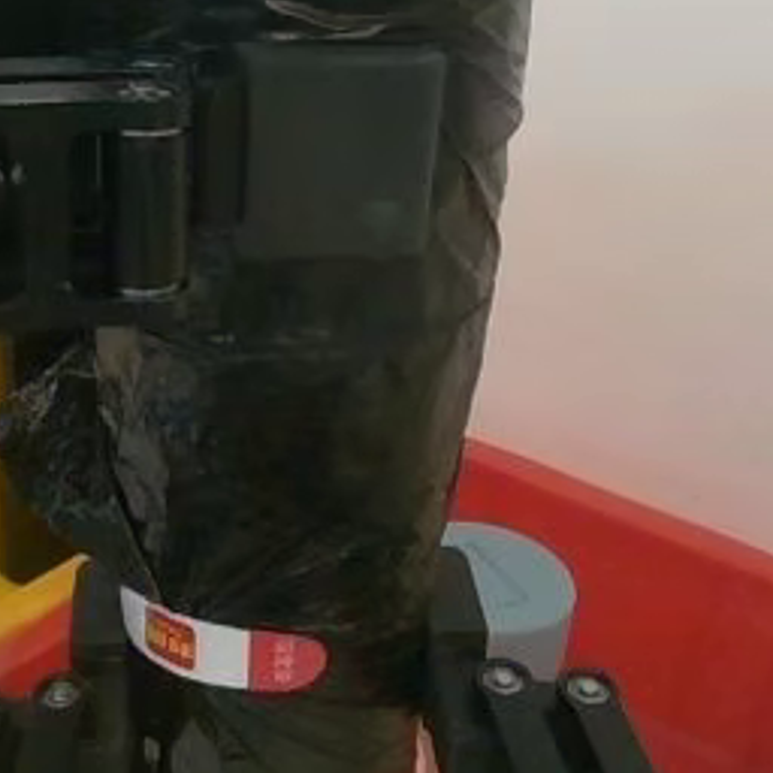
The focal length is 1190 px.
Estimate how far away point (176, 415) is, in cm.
13.3
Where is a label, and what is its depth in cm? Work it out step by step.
Pixel: (237, 650)
Edges: (126, 626), (321, 678)
Size in the image = √((321 − 126)² + (678 − 626)²) = 202 px
Real size ≈ 2.5 cm
Distance from the camera = focal length × real size / size in the image = 1190 × 2.5 / 202 = 14.7 cm
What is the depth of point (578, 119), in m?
0.428
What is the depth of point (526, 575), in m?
0.313
